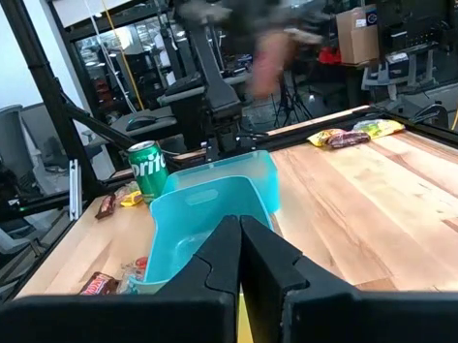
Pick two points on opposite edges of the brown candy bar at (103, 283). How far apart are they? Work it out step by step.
True size ≈ 4.5 cm
Endpoints: (86, 283), (118, 283)
Apparent size = 118 − 86 = 32 px
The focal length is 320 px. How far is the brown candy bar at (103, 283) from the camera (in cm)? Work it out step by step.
Distance from the camera = focal length × true size / apparent size = 320 × 4.5 / 32 = 45.0 cm
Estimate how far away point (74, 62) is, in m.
3.52
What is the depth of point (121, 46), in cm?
358.1
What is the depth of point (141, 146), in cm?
59.6
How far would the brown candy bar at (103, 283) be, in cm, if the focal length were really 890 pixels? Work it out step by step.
Distance from the camera = focal length × true size / apparent size = 890 × 4.5 / 32 = 125.2 cm
